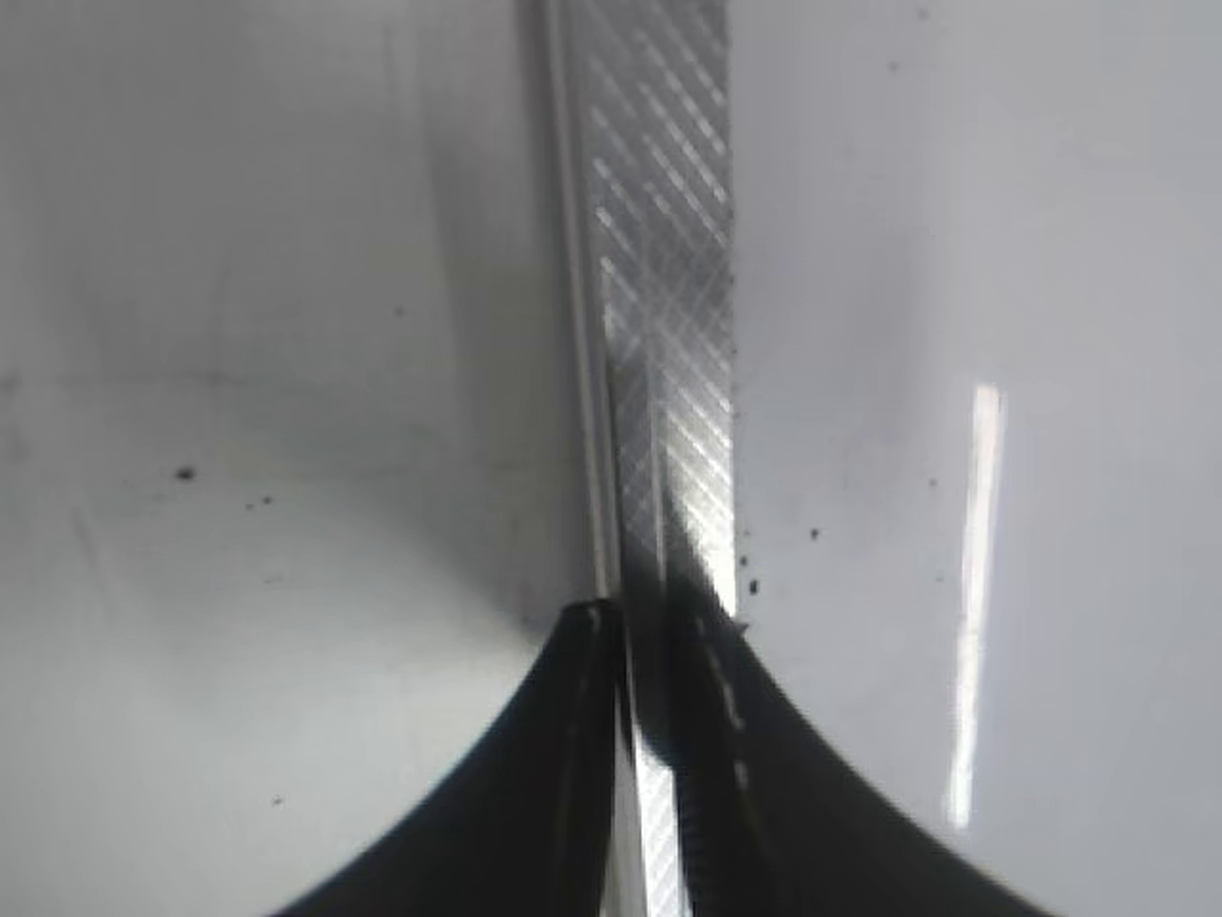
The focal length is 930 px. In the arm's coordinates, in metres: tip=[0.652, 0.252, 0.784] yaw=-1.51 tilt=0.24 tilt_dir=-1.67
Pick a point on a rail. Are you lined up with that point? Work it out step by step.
Rail: pixel (659, 383)
Going straight down, the gripper lands at: (633, 685)
Offset right in the picture ≈ 0.002 m
Offset up in the picture ≈ 0.040 m
Picture right, in the arm's axes = (cos(yaw), sin(yaw)) = (cos(-1.51), sin(-1.51)) = (0.061, -0.998)
Picture up, in the arm's axes = (-sin(yaw), cos(yaw)) = (0.998, 0.061)
Move = offset right × picture right + offset up × picture up = 0.002 × (0.061, -0.998) + 0.040 × (0.998, 0.061) = (0.040, 0.000) m
Goal = tip + move = (0.652, 0.252) + (0.040, 0.000) = (0.692, 0.252) m
Length of the move = √(0.040² + 0.000²) = 0.040 m
Lined up (within 0.02 m)? 0.040 ≥ 0.02, so no
